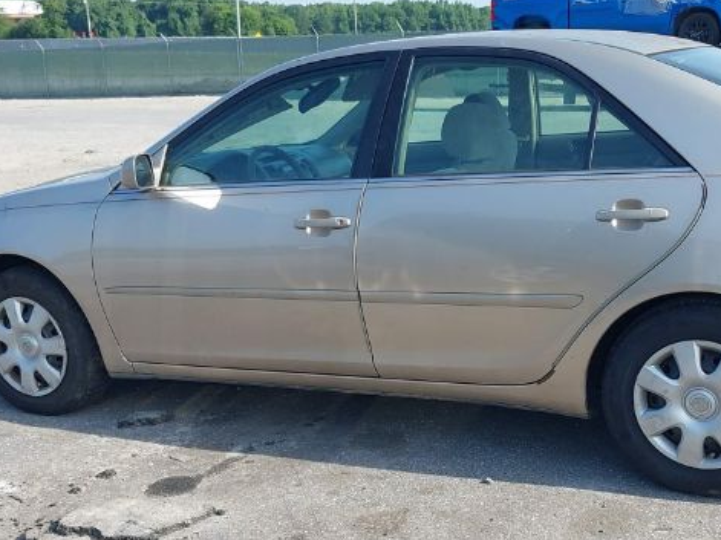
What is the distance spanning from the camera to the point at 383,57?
14.3ft

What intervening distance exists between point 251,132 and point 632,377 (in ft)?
6.24

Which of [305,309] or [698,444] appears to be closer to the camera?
[698,444]

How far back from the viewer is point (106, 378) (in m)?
5.09

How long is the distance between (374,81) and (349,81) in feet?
0.41

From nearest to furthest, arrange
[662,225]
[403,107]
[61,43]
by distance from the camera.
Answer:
[662,225] → [403,107] → [61,43]

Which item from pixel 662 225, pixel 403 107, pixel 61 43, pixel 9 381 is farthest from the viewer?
pixel 61 43

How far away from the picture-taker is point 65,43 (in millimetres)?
67010

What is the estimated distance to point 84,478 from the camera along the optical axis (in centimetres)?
438

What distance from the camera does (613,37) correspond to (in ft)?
13.9

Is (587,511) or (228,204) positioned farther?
(228,204)

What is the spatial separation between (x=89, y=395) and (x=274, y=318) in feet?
3.79

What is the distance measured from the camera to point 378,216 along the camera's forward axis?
4.10 m

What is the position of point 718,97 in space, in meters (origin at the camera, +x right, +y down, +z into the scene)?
(1.25, -0.60, 3.68)

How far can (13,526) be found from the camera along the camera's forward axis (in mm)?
4003

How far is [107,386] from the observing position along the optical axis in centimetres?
513

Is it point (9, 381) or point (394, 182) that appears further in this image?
point (9, 381)

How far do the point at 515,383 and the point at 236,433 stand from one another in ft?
4.49

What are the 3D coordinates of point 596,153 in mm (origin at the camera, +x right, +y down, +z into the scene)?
(835, -414, 3786)

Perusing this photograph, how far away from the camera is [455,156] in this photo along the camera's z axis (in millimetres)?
4101

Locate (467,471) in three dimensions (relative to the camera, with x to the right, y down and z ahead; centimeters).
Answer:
(41, 78, 415)

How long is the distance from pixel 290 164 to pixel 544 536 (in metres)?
1.84

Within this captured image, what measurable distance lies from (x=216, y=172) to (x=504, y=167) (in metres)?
1.30
